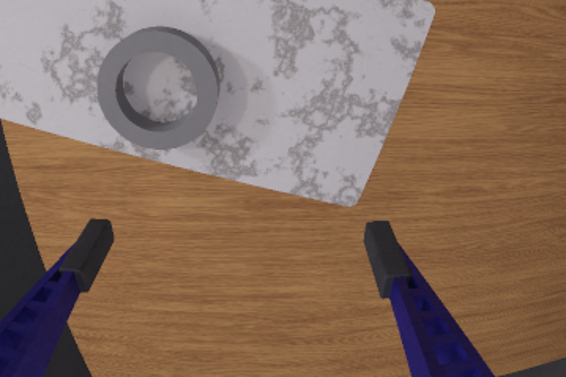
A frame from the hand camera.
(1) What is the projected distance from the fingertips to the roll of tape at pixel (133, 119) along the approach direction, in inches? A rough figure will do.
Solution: ~10 in.
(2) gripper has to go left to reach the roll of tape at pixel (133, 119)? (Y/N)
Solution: Y.
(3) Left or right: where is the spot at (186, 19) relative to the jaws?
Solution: Left.
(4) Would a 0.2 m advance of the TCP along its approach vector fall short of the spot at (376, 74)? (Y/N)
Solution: Y.
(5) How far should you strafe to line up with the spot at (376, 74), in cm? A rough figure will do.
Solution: Right by 11 cm.
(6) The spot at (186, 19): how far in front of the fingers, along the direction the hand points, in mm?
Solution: ~278 mm.
